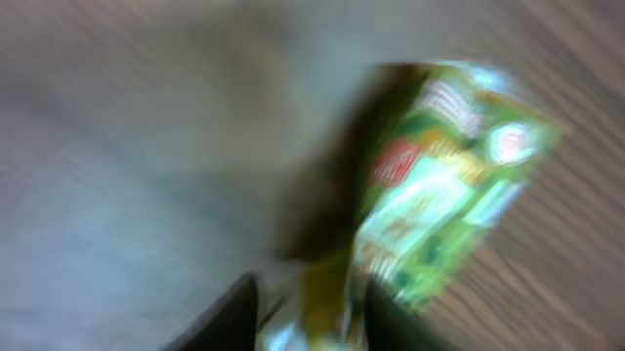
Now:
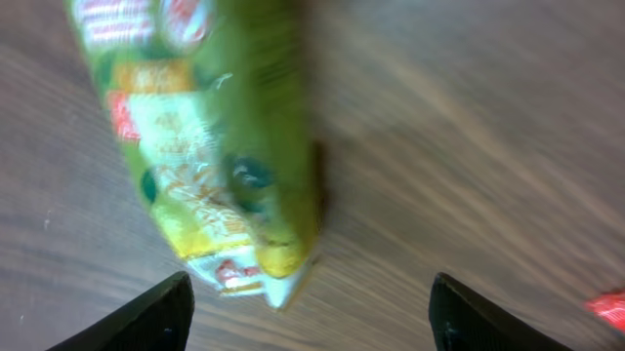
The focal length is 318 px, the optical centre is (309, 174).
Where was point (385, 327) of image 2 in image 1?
out of view
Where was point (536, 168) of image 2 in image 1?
[509, 266]
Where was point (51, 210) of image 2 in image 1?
[70, 303]
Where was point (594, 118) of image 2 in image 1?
[545, 231]
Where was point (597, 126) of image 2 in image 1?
[547, 236]
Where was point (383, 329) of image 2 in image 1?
out of view
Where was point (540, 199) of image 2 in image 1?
[511, 291]
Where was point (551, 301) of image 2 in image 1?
out of view
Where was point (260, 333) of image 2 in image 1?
out of view
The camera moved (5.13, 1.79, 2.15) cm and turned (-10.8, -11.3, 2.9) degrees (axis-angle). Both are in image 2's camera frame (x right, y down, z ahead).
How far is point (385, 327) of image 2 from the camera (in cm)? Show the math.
Same point in image 1: out of view, so can't triangulate
Depth ≈ 19.7 cm
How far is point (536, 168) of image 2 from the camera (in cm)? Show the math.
Same point in image 1: (509, 266)
Lens distortion: small
Without the rotation = (509, 266) rotated by (10.8, 11.3, -2.9) degrees = (604, 200)
Disparity in x = 604 − 536 = 68 px
Pixels from centre = 604 − 309 = 295 px
Depth = (focal length × move right − pixels from centre × move ahead) ÷ disparity = (318 × 5.13 − 295 × 2.15) ÷ 68 = (1631.34 − 634.25) ÷ 68 = 997.09 ÷ 68 = 14.7 cm
